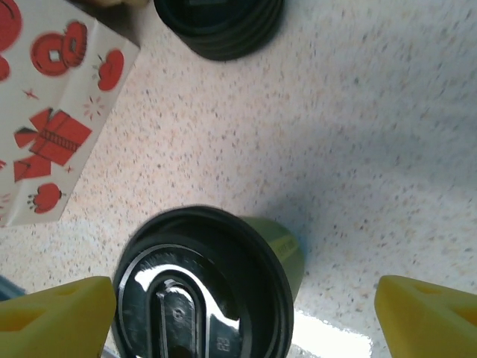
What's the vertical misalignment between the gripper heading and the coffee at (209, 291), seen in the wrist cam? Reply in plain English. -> The coffee at (209, 291) is 1.6cm down.
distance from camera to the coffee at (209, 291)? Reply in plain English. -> Depth: 11.3cm.
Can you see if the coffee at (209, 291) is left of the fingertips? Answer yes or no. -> yes
